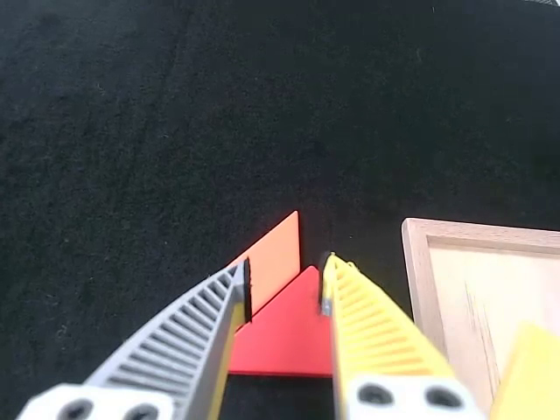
- camera depth of point (294, 54): 29 cm
- camera depth of point (460, 214): 23 cm
- camera depth of point (216, 226): 21 cm
- camera depth of point (95, 303): 19 cm
